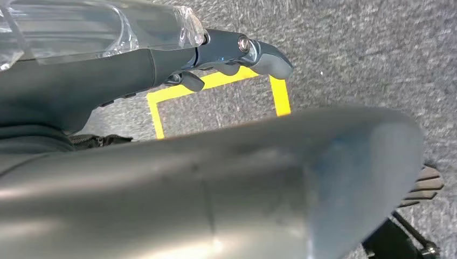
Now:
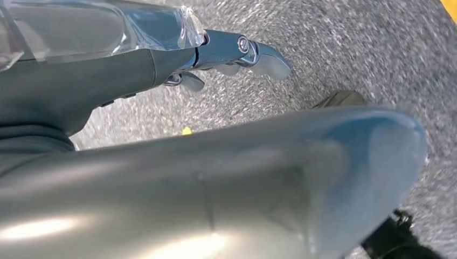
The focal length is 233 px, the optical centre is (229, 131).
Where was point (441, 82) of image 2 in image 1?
out of view
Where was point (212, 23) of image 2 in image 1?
out of view
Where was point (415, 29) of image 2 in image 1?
out of view
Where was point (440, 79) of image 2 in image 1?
out of view
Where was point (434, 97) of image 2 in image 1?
out of view
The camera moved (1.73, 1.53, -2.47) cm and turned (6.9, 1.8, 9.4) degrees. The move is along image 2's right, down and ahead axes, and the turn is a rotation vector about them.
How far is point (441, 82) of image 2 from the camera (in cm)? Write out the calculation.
In image 1: out of view, so can't triangulate
Depth ~ 47.6 cm
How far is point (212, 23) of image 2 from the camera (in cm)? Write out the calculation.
In image 1: out of view, so can't triangulate
Depth ~ 69.0 cm
